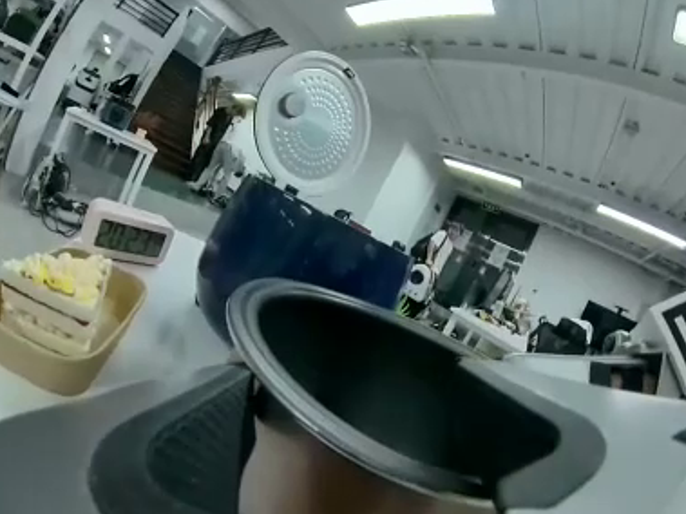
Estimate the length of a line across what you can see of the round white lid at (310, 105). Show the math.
True size ~ 26.0 cm
Opposite edges: (305, 53), (319, 192)
Apparent size = sqrt((319 - 305)**2 + (192 - 53)**2) = 140 px
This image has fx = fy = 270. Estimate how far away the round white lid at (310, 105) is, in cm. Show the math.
Distance = focal length * true size / apparent size = 270 * 26.0 / 140 = 50.1 cm
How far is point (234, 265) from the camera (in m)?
0.295
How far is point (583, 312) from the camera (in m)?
3.638
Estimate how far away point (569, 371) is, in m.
0.130
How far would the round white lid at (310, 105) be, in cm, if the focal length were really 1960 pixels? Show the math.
Distance = focal length * true size / apparent size = 1960 * 26.0 / 140 = 364.0 cm
